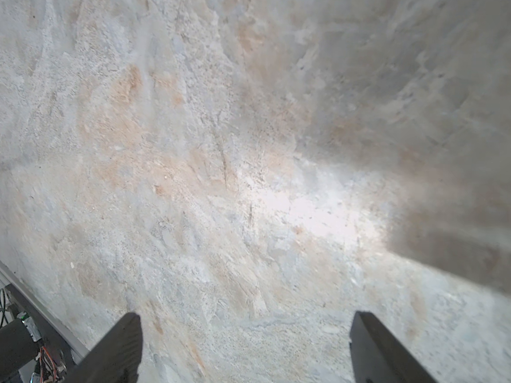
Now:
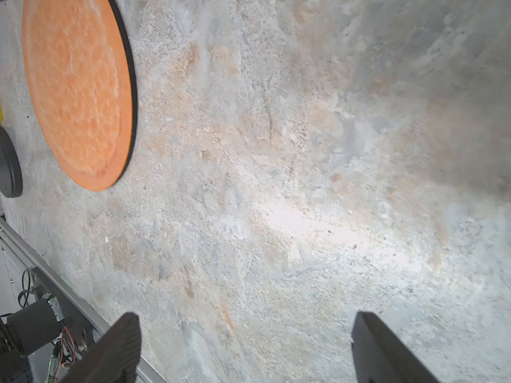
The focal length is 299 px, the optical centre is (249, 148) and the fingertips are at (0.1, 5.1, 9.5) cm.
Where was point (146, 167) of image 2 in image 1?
[101, 196]
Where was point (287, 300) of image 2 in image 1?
[256, 349]
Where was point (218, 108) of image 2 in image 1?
[166, 141]
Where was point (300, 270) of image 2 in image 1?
[267, 321]
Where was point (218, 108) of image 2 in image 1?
[167, 141]
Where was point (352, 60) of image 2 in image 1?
[310, 98]
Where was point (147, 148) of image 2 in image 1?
[99, 176]
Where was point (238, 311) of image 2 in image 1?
[208, 353]
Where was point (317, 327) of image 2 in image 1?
[289, 380]
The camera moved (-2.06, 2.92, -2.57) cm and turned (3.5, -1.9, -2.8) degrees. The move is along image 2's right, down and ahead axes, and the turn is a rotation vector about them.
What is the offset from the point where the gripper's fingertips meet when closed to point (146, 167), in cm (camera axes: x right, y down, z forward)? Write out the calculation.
Match in image 1: (101, 196)
Lens distortion: small
Corrected for the turn = (101, 196) rotated by (-3.5, 1.9, 2.8) degrees = (109, 207)
Parallax in y = 207 - 167 = 40 px
Pixels from centre = 207 - 148 = 59 px
Depth = (focal length × move down - pixels from centre × move ahead) / parallax = (299 × 2.92 - 59 × (-2.57)) / 40 = (873.08 - (-151.63)) / 40 = 1024.71 / 40 = 25.6 cm
Right of the camera = (x - centre x) × depth / focal length = (146 - 249) × 25.6 / 299 = -8.8 cm
Down from the camera = (y - centre y) × depth / focal length = (167 - 148) × 25.6 / 299 = 1.6 cm
From the fingertips = (right, down, depth) - fingertips = (-8.8, 1.6, 25.6) - (0.1, 5.1, 9.5) = (-8.9, -3.5, 16.1) cm
Between the fingers? no
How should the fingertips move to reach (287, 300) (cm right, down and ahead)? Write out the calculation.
Match in image 1: (256, 349)
Lens distortion: small
Corrected for the turn = (256, 349) rotated by (-3.5, 1.9, 2.8) degrees = (256, 377)
Parallax in y = 377 - 300 = 77 px
Pixels from centre = 377 - 148 = 229 px
Depth = (focal length × move down - pixels from centre × move ahead) / parallax = (299 × 2.92 - 229 × (-2.57)) / 77 = (873.08 - (-588.53)) / 77 = 1461.61 / 77 = 19.0 cm
Right of the camera ≈ 2.4 cm
Down from the camera ≈ 9.0 cm
From the fingertips = (right, down, depth) - fingertips = (2.4, 9.0, 19.0) - (0.1, 5.1, 9.5) = (2.3, 3.9, 9.5) cm
Between the fingers? no
